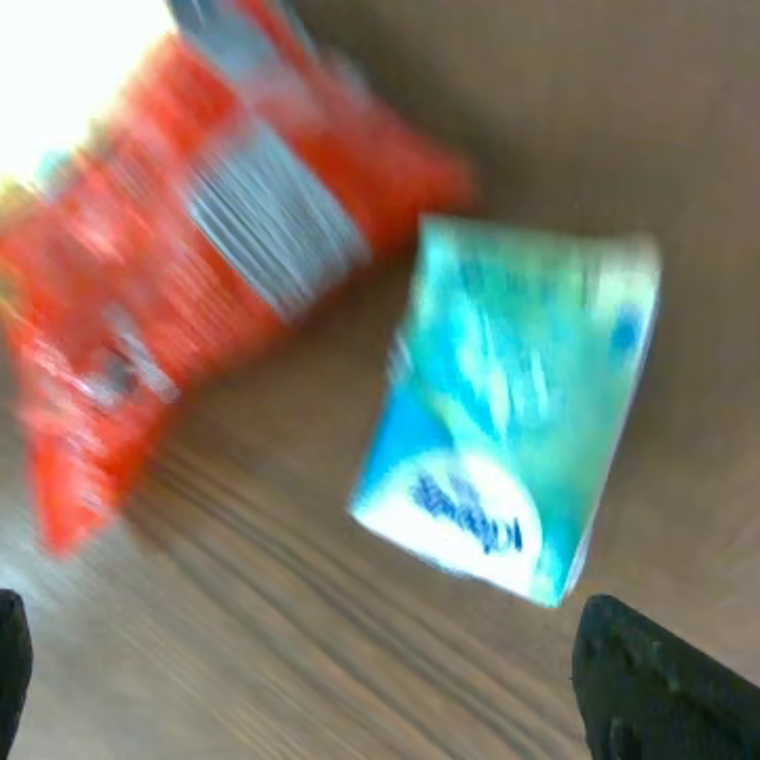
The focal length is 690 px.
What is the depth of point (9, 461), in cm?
25.0
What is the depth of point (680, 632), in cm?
15.1
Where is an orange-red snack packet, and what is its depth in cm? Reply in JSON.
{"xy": [258, 182], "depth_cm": 17.5}
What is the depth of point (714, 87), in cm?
16.7
